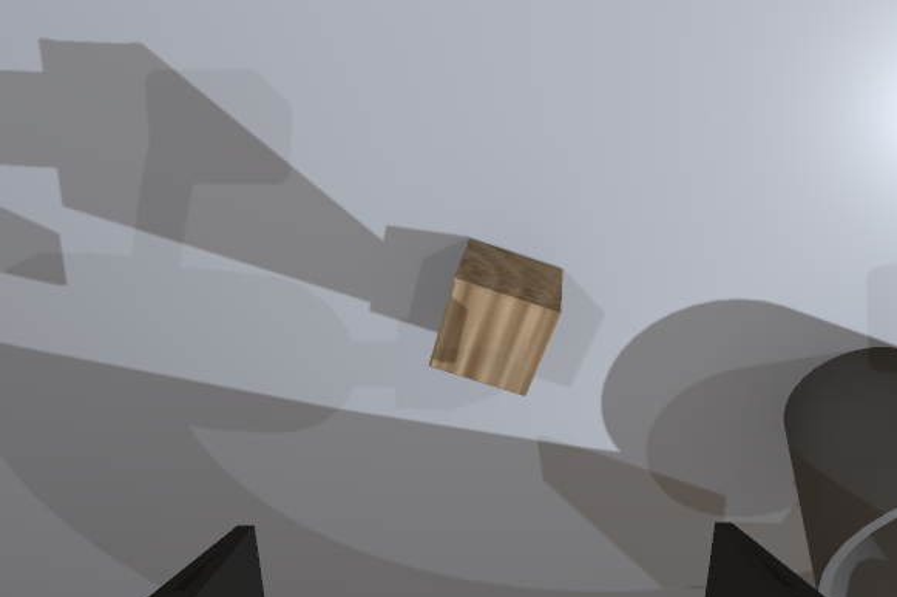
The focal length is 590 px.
Query: Is the cup @ (882, 468) found on the right side of the jaws from the camera's view?
Result: yes
Query: Before approaching the block @ (497, 318), how far must I move horizontally and vertically to be lined up, in cm? Leave out the unit. Positive means right and down.
Result: (0.4, -3.3)
Query: Can you see if the spot at pixel (91, 28) is left of the fingertips?
Result: yes
Query: How far forward, along the gripper's axis, is the block @ (497, 318) from the tips of the jaws, in cm? Leave out the unit.
Result: 7.2
Query: Find the gripper-frame vertical offset from the pointing axis to the spot at pixel (91, 28). I need it in cm. Leave out the unit. Use signs: + is down.
Result: -11.4
Query: how far in front of the tool tip is the cup @ (882, 468), along the approach
I need it in cm. Leave out the unit.
Result: 4.0
